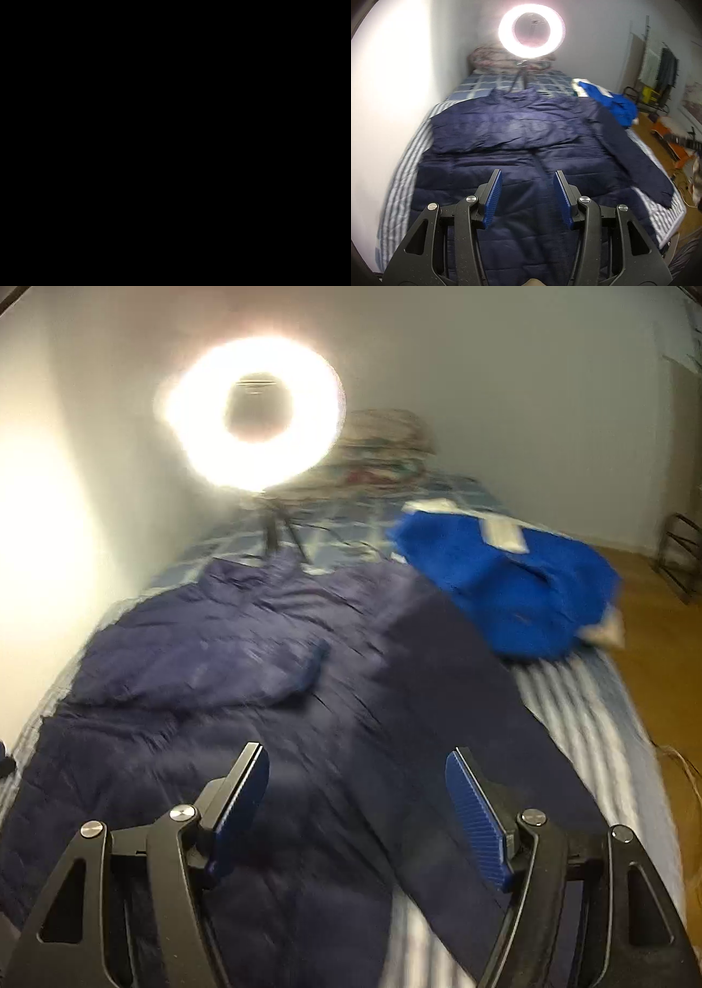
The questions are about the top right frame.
1. what's the gap in depth from the navy quilted jacket seen at 518,167 to the point at 543,48
Give it in cm.
20.6 centimeters
2. which one closer to camera, the point at 414,120 or the point at 478,34?
The point at 414,120
3. Give me the range from the camera to the point at 500,101. Give it in cm.
56.5 centimeters
4. closest to cam between the point at 534,75 and the point at 595,128?
The point at 595,128
